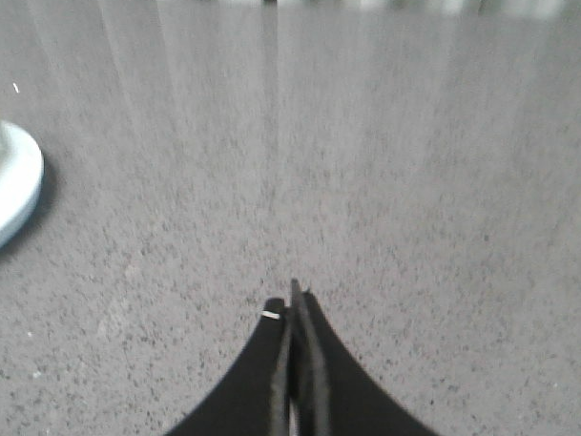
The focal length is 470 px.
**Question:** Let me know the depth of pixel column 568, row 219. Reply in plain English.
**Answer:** It's about 34.1 cm away.

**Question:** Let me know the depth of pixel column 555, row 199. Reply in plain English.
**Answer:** It's about 35.6 cm away.

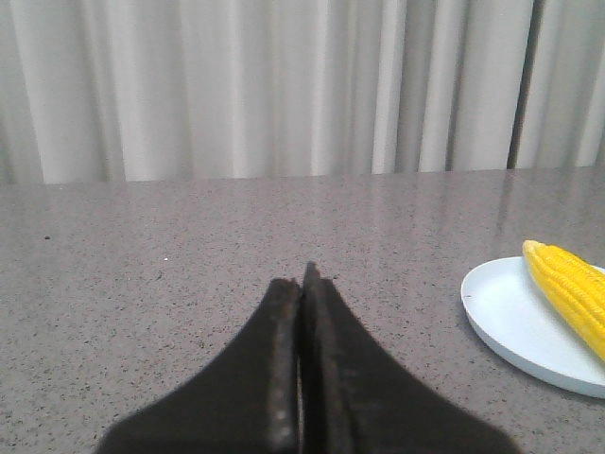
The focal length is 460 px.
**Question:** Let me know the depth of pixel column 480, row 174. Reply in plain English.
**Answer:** It's about 79.7 cm away.

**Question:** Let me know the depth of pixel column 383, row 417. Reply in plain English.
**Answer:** It's about 6.3 cm away.

